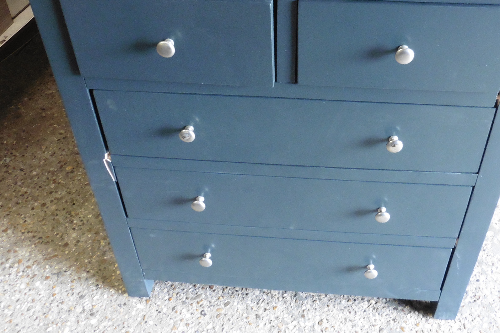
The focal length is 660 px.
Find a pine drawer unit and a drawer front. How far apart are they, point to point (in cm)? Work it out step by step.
Pine drawer unit: pixel (298, 87), depth: about 104.2 cm
Drawer front: pixel (295, 131), depth: about 109.6 cm
Difference across the image: about 7.2 cm
Depth difference = 109.6 - 104.2 = 5.4 cm
Distance = sqrt(difference across the image^2 + depth difference^2) = sqrt(7.2^2 + 5.4^2) = 9.0 cm
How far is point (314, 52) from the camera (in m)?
0.988
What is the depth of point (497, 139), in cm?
107.5
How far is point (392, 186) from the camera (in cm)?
115.5
